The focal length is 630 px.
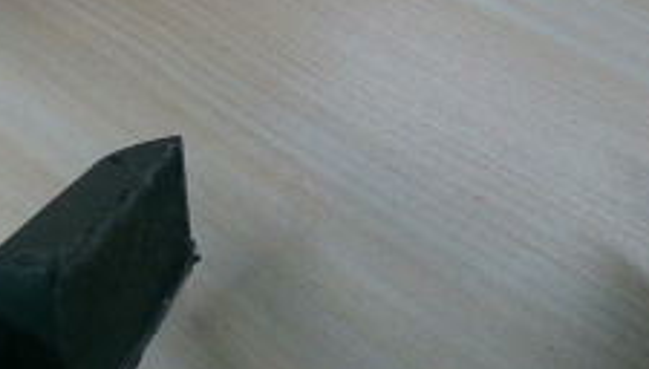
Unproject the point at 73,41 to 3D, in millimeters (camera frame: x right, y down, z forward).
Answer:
(-54, -31, 140)

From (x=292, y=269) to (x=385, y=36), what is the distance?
54mm

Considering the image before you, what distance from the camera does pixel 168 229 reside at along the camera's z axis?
8.5cm

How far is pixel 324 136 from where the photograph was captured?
12.3cm

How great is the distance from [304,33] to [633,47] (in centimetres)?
7.0

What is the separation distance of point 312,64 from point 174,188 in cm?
5.4

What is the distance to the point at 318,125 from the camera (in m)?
0.124

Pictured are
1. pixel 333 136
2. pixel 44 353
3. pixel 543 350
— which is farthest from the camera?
pixel 333 136

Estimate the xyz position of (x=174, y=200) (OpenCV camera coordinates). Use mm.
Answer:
(-20, 2, 87)

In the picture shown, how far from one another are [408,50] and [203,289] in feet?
0.206

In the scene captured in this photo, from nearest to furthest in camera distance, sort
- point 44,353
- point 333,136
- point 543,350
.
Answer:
1. point 44,353
2. point 543,350
3. point 333,136

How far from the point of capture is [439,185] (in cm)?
11.6

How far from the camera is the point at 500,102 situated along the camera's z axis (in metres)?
0.123

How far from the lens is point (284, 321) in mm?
108

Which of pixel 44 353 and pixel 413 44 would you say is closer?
pixel 44 353

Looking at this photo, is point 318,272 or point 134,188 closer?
point 134,188

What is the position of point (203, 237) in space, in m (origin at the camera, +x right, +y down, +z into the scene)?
(-0.021, 0.009, 0.116)

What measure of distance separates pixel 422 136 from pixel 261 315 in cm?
4.5

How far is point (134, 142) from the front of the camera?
0.127 m

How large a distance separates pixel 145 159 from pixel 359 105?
0.053 meters

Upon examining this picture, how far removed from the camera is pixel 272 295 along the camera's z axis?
110mm

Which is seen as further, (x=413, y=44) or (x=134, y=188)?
(x=413, y=44)

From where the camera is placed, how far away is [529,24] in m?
0.131
